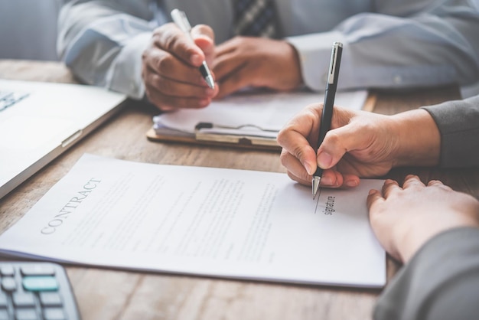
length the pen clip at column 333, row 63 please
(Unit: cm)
about 3.6 cm
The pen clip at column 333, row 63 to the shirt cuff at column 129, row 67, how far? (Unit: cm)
about 31.8 cm
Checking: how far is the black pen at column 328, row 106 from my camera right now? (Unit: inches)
about 27.4 in
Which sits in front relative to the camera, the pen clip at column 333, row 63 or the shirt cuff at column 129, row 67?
the pen clip
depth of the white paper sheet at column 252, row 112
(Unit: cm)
about 83.7 cm
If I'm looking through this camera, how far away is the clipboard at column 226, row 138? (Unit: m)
about 0.781 m
